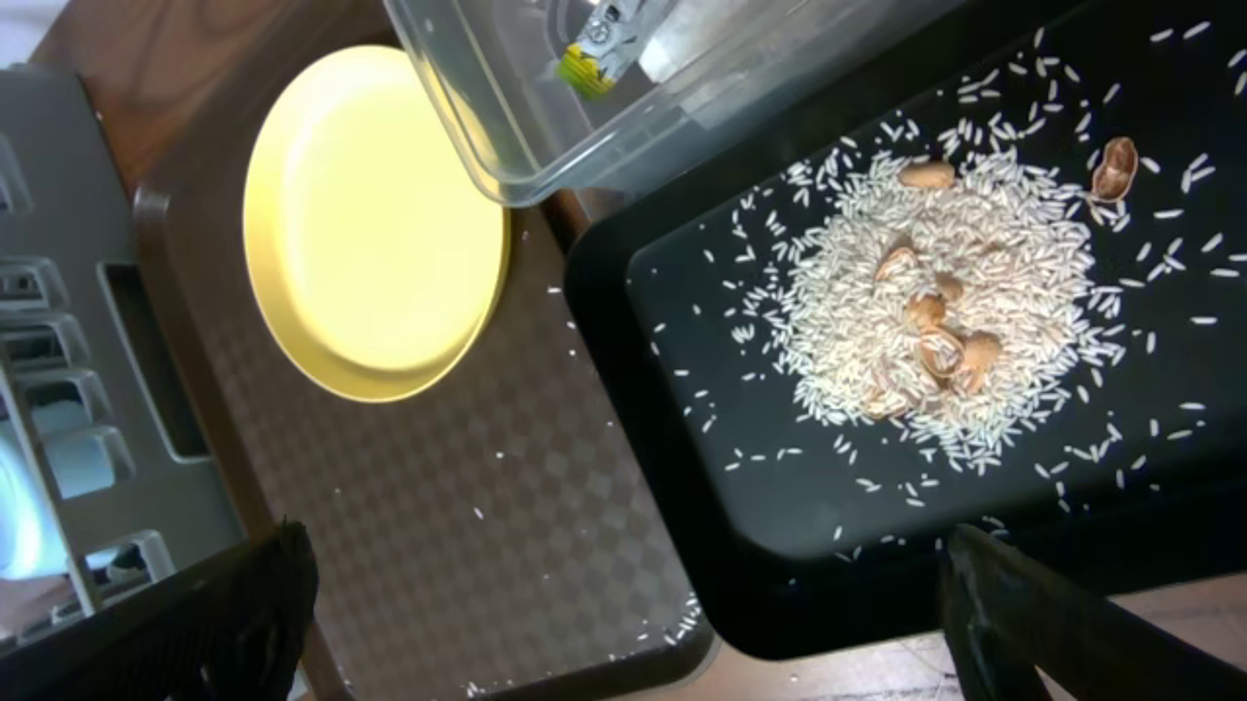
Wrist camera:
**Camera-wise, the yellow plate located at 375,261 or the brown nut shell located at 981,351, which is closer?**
brown nut shell

